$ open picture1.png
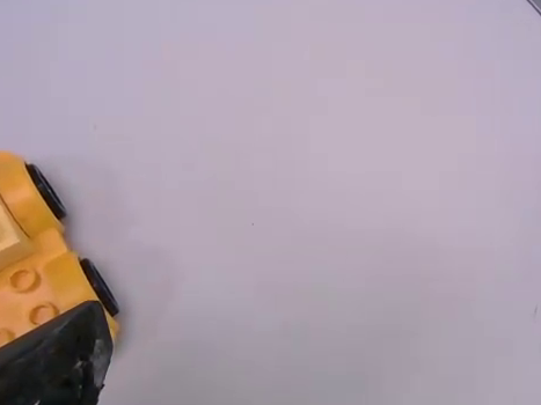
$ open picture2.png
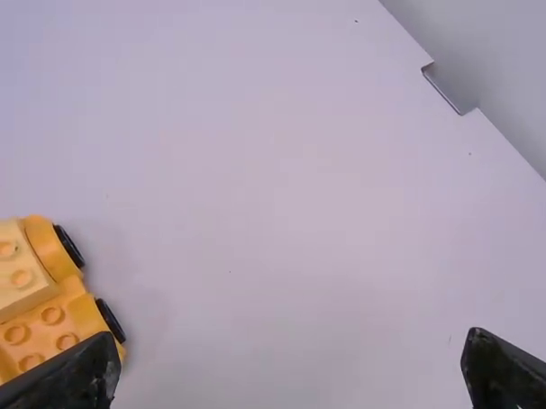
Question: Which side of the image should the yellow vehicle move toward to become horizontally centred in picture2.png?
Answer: right

